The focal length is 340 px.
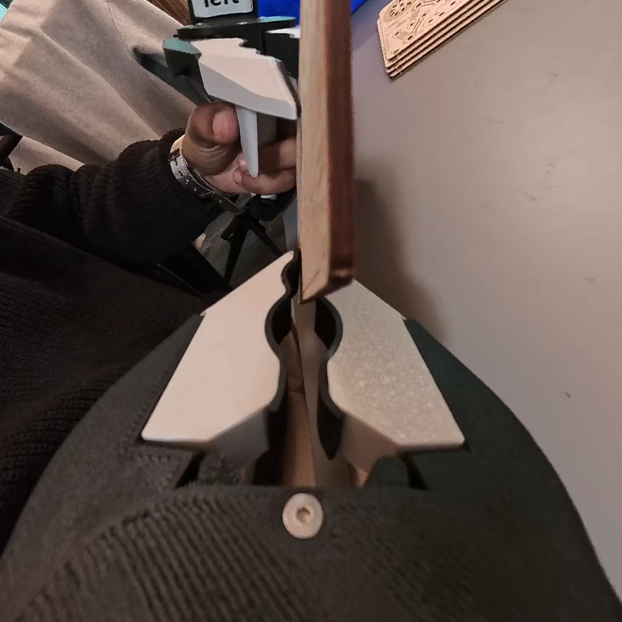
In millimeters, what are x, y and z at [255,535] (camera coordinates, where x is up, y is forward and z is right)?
(-31, 51, -8)

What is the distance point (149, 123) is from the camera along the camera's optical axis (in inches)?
36.30

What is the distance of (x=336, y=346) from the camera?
9.5 cm

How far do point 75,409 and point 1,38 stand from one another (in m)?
1.021

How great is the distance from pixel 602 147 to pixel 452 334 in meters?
0.100

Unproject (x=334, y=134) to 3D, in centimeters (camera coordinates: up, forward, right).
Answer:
(2.8, 5.1, 0.4)

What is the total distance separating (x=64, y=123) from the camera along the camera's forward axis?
2.598 feet

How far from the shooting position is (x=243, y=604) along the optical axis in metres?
0.045

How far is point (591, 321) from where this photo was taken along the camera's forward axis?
0.395ft

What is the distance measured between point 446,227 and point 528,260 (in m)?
0.043

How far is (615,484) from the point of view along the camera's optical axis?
0.104 meters

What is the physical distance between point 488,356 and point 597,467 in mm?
45

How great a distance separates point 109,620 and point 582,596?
61mm

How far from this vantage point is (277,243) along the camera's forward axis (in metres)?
1.551

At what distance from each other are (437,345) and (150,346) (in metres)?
0.260

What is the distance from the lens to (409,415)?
71 mm

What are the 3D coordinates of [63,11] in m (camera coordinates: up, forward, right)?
(0.704, 0.721, -0.577)

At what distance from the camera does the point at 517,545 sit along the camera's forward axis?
0.054m
